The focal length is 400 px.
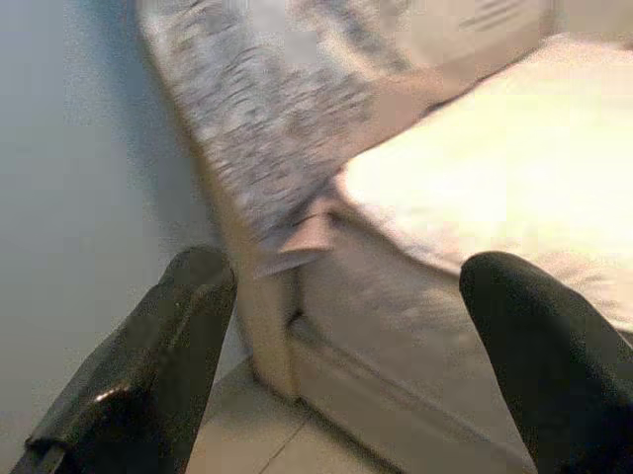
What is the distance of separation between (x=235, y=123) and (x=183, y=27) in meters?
0.118

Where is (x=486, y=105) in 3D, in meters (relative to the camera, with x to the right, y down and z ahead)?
(0.319, -0.254, 0.767)

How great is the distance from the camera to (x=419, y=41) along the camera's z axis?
0.703 m

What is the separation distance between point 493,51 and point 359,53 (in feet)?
1.579

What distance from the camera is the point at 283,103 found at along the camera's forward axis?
507 mm

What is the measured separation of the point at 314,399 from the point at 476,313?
79.1 cm

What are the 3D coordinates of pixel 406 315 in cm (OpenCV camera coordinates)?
(11.8, 10.5, 54.2)

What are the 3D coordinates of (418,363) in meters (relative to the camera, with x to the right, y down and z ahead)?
(0.142, 0.180, 0.573)

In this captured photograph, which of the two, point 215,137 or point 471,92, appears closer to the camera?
point 215,137

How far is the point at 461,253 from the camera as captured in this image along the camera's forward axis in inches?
18.34

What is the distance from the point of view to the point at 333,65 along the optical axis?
0.547m

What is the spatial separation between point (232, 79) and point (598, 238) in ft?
1.457

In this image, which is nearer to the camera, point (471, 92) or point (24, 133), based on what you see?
point (24, 133)

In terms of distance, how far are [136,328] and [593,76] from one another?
44.25 inches

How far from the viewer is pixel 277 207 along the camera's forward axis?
53.4cm

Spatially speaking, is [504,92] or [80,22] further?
[504,92]

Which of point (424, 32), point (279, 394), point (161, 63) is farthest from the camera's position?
point (279, 394)

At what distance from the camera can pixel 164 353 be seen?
0.208ft

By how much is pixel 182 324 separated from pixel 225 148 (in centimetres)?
44.8

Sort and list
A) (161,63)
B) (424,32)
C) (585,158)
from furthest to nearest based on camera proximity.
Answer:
1. (424,32)
2. (585,158)
3. (161,63)

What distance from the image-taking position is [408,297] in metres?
0.526

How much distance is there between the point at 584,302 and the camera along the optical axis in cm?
7.6

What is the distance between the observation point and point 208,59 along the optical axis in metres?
0.464
